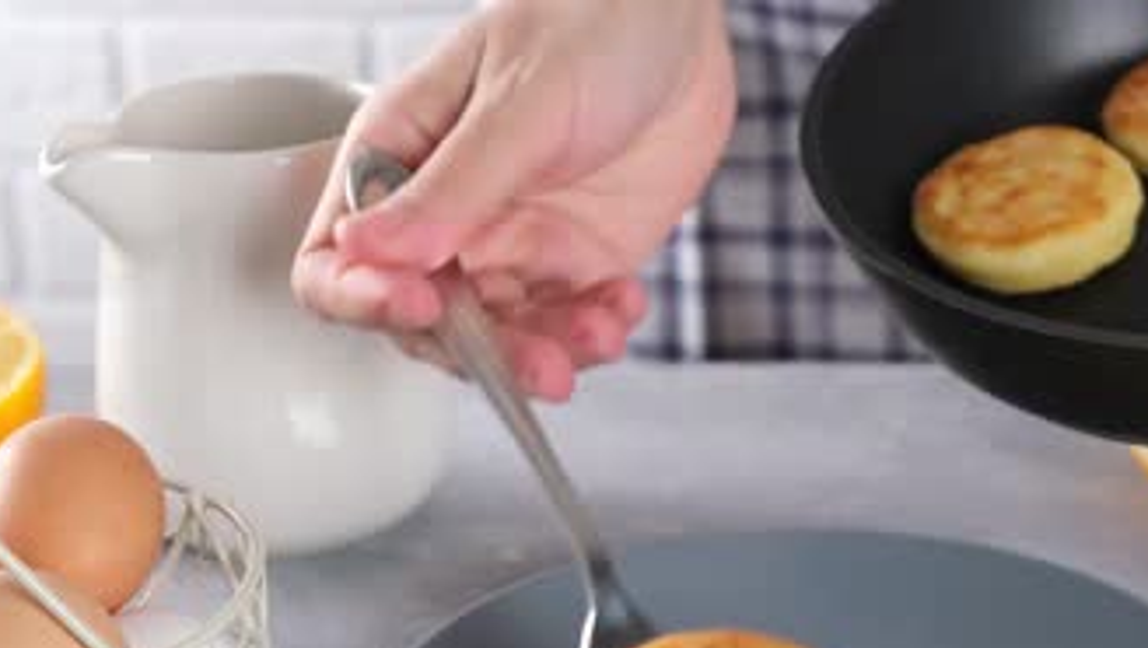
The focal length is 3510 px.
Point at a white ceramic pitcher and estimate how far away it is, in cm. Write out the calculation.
Position in the image: (239, 313)
Edges: (145, 92), (348, 541)
Span in pixels = √((348 − 145)² + (541 − 92)²) = 493 px
Physical span ≈ 14.7 cm
Depth = focal length × physical span ÷ span in pixels = 3510 × 14.7 ÷ 493 = 104.7 cm
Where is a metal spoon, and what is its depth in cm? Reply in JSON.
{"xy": [530, 439], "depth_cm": 100.7}
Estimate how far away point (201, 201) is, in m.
1.030
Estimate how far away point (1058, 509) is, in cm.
111.6
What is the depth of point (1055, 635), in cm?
101.1
